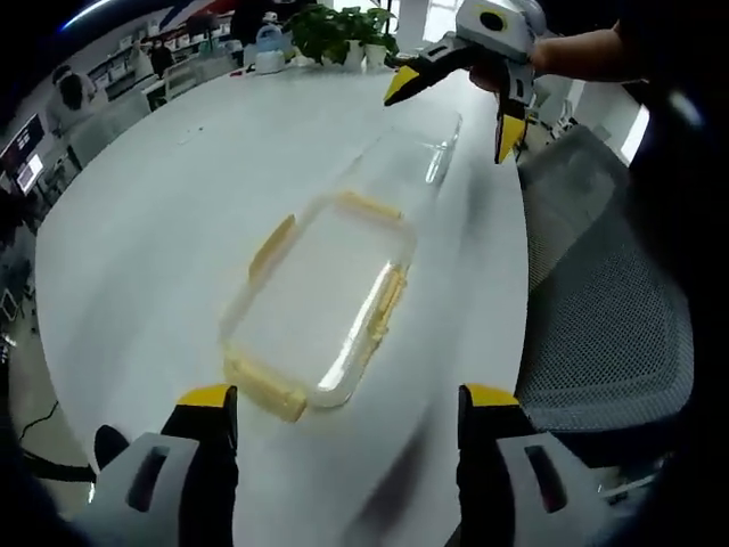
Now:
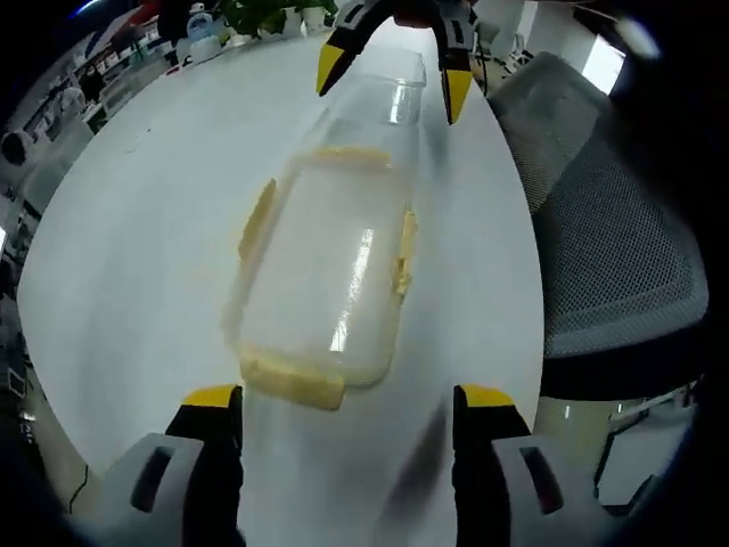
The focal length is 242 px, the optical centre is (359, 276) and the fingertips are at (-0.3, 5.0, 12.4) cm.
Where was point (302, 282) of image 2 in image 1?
[296, 308]
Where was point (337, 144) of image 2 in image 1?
[361, 191]
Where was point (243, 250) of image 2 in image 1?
[252, 270]
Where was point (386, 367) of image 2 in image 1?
[348, 397]
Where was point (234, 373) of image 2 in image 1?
[218, 368]
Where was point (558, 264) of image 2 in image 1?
[542, 341]
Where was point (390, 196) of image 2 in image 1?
[391, 251]
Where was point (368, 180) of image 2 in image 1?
[377, 231]
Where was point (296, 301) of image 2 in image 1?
[287, 323]
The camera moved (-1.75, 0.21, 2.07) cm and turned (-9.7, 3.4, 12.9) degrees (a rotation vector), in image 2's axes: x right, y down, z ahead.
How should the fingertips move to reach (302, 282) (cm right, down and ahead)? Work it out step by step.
Same point in image 1: (296, 308)
Lens distortion: too large to triangulate
Depth by eye: about 15.4 cm
Right of the camera = (x - centre x) * depth / focal length = (302 - 359) * 15.4 / 242 = -3.6 cm
Down from the camera = (y - centre y) * depth / focal length = (282 - 276) * 15.4 / 242 = 0.4 cm
Offset = (right, down, depth) - fingertips = (-3.6, 0.4, 15.4) - (-0.3, 5.0, 12.4) = (-3.3, -4.6, 3.0) cm
Between the fingers? no
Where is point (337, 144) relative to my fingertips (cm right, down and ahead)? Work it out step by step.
Same point in image 1: (361, 191)
Lens distortion: too large to triangulate
Depth by eye: about 20.8 cm
Right of the camera: about -2.1 cm
Down from the camera: about -12.8 cm
Offset = (right, down, depth) - fingertips = (-2.1, -12.8, 20.8) - (-0.3, 5.0, 12.4) = (-1.8, -17.8, 8.4) cm
Between the fingers? no
